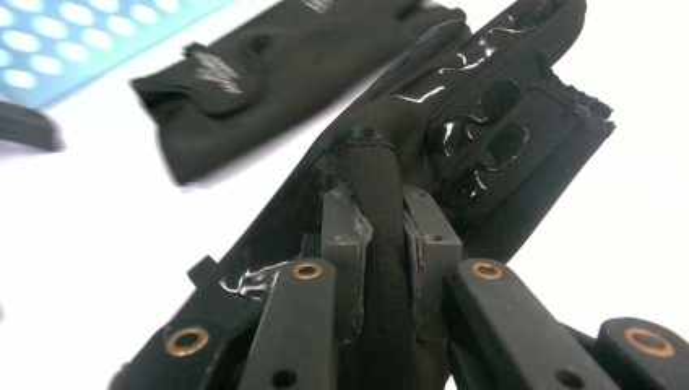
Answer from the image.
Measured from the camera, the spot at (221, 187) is 17.1cm away.
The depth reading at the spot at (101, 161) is 18.6cm.
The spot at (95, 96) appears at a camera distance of 21.0cm.
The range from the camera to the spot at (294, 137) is 18.1cm.
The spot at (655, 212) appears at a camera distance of 14.5cm.
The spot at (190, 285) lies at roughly 15.0cm from the camera.
